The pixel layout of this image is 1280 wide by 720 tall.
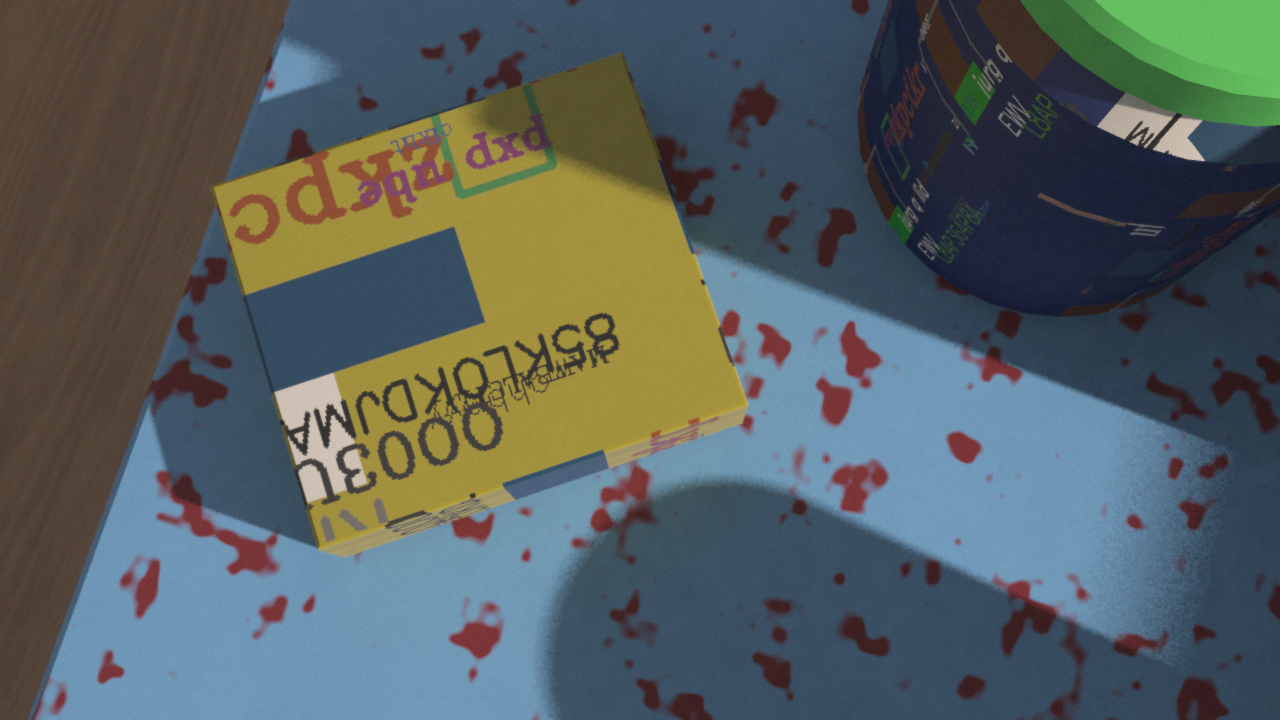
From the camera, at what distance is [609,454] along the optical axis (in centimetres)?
30.9

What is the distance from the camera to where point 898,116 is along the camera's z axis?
293 mm

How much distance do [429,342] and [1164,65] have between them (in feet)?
0.51

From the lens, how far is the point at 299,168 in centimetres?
31.6

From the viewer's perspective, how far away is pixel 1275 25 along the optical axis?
0.21m

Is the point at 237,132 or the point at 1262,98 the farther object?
the point at 237,132

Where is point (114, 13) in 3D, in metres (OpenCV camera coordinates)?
(-0.341, -0.225, 1.013)

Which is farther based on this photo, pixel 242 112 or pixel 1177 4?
pixel 242 112

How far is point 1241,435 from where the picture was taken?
1.085ft

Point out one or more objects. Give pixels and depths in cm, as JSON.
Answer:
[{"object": "box", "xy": [477, 306], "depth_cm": 31.1}]

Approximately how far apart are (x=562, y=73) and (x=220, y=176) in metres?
0.72

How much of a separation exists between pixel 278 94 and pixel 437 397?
8.8cm

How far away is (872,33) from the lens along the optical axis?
0.35m

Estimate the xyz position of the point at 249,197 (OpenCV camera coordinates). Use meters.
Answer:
(-0.079, -0.033, 0.315)

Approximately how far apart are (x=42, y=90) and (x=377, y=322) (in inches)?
30.99

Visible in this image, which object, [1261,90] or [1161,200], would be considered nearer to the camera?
[1261,90]

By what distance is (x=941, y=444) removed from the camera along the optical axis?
33.1cm

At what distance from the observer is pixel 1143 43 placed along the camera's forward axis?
0.21 m
